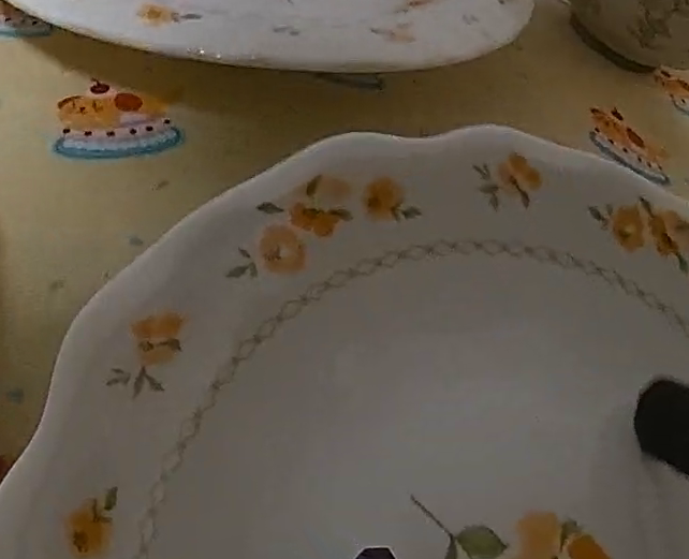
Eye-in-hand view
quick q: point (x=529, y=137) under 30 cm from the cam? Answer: Yep
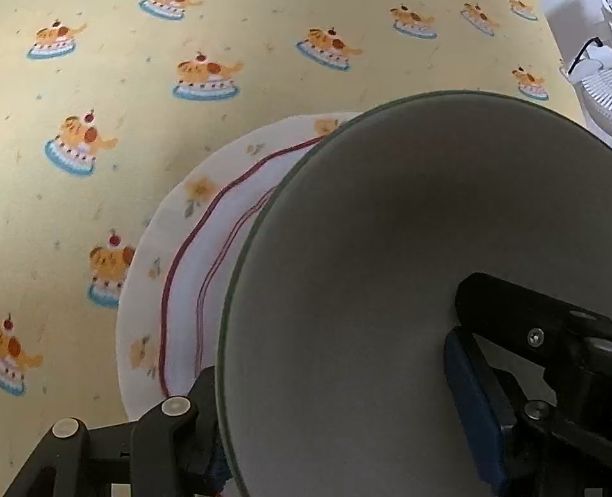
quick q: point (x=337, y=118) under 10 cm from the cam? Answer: Nope
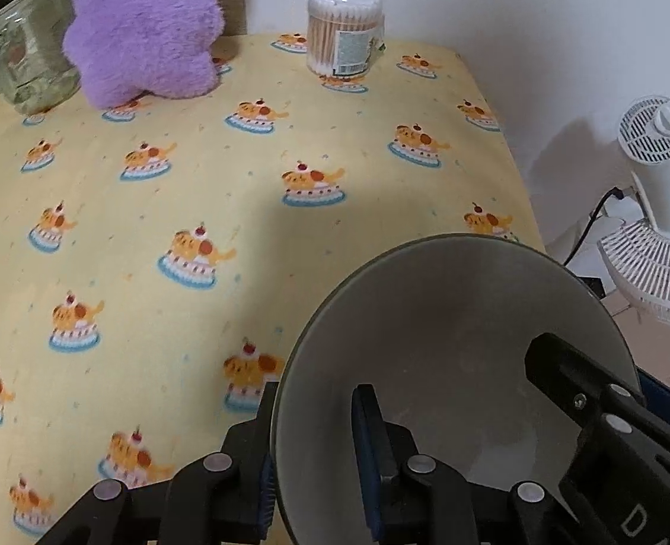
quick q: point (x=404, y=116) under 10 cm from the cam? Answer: Nope
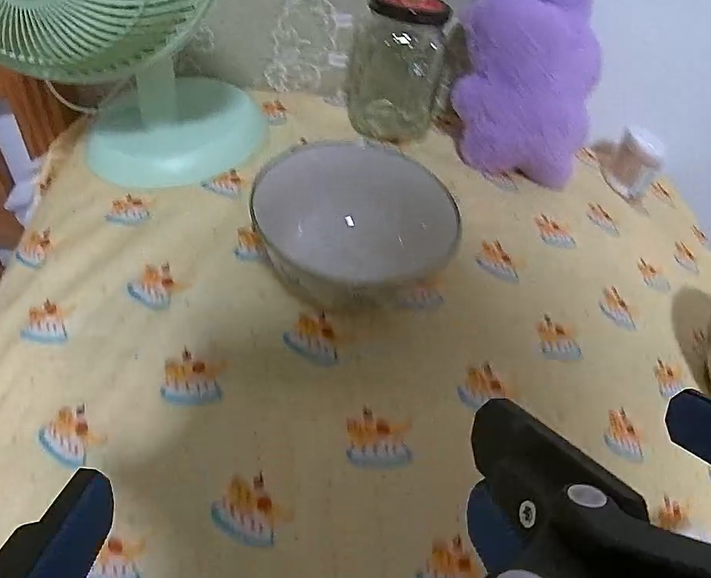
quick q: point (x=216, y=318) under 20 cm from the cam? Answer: Nope
